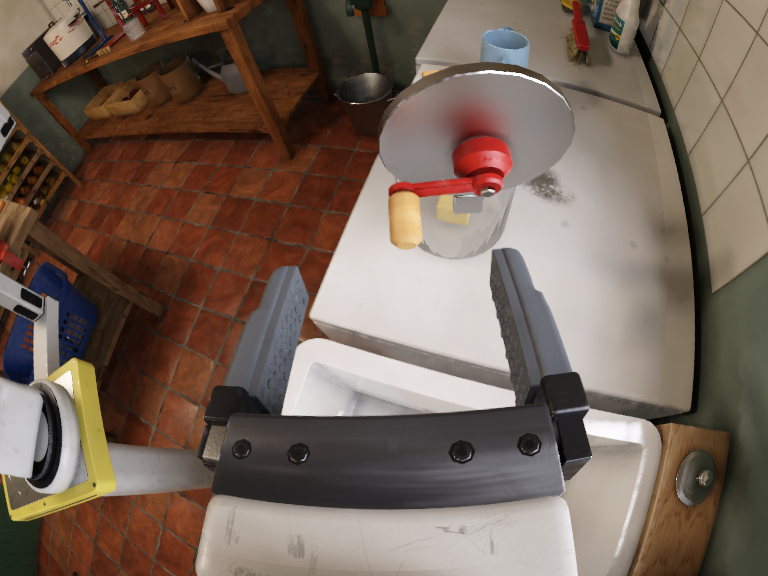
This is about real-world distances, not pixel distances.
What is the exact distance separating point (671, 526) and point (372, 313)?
46.2cm

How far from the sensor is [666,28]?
52.2 centimetres

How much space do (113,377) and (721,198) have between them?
2.229 m

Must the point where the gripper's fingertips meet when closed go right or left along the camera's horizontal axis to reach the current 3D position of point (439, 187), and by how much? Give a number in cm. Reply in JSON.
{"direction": "right", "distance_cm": 3.5}

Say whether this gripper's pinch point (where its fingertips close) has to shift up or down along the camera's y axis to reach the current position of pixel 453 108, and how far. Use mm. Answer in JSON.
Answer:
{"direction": "up", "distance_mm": 111}

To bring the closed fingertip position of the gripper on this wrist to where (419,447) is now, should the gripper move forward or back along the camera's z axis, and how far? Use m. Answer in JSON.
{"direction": "back", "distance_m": 0.067}

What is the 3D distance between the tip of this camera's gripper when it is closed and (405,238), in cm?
10.7

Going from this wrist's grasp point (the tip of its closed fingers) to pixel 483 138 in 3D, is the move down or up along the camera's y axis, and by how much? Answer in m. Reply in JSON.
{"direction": "up", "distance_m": 0.097}

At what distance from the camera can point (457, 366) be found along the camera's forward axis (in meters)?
0.463

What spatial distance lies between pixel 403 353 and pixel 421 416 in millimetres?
429

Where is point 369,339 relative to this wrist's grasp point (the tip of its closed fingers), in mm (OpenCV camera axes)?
(-23, 74, 347)

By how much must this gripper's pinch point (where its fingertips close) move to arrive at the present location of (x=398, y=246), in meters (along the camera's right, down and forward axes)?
(0.006, -0.023, 0.110)

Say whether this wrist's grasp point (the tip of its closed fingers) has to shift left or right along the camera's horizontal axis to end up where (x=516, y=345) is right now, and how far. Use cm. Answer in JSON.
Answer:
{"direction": "right", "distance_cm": 3.2}

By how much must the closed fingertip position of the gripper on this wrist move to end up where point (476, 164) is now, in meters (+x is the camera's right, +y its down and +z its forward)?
(0.059, -0.079, 0.100)

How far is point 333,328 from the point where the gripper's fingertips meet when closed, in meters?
0.370

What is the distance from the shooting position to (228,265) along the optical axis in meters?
1.563

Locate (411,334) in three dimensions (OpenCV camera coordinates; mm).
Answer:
(34, 58, 446)

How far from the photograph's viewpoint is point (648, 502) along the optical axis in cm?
27.3

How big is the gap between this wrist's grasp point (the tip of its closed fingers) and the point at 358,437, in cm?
7.3

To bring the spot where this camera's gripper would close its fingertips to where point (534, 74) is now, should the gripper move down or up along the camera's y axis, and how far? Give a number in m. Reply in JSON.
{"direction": "up", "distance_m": 0.127}
